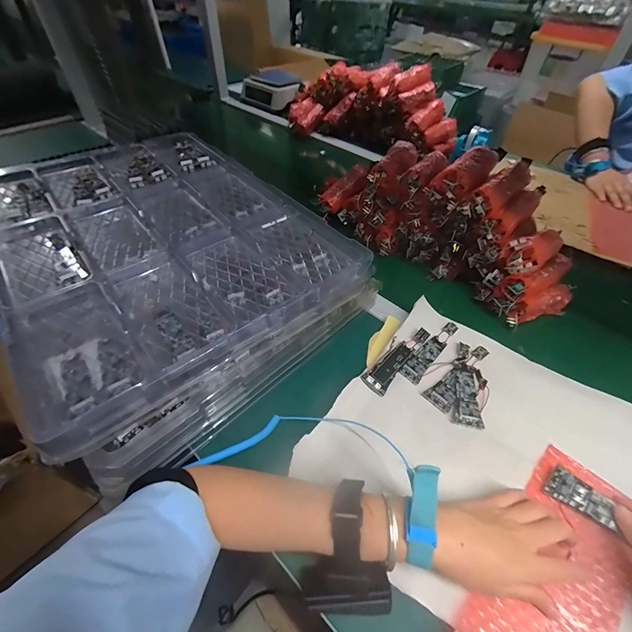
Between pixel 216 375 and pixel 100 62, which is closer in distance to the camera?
pixel 216 375

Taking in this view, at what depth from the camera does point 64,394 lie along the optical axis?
0.318 meters

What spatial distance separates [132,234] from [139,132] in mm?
387

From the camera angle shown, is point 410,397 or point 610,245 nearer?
point 410,397

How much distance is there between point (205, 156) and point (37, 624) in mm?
660

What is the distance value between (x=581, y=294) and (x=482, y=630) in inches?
24.44

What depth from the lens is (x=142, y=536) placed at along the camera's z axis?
0.226 meters

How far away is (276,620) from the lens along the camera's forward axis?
1.449 ft

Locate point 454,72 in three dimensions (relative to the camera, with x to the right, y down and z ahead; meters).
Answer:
(0.913, -1.608, 2.160)

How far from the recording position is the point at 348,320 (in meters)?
0.467

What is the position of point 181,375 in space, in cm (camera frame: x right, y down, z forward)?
(-13.6, 5.9, 32.8)

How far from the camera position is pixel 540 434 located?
377 millimetres

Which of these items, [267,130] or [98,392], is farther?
[267,130]

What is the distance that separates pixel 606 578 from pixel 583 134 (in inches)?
38.55

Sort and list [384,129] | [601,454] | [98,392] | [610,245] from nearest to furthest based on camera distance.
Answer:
1. [98,392]
2. [601,454]
3. [610,245]
4. [384,129]

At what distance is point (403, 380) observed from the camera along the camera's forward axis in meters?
0.414

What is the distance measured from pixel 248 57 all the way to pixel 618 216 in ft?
4.288

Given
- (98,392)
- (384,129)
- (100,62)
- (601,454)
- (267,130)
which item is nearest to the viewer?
(98,392)

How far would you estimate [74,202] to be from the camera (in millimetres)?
509

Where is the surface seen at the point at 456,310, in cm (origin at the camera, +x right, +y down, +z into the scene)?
(23.7, -0.9, 55.1)

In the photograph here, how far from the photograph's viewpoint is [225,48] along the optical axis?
1106mm

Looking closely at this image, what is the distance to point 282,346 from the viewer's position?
1.289 ft

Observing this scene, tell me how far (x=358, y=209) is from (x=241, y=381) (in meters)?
0.402
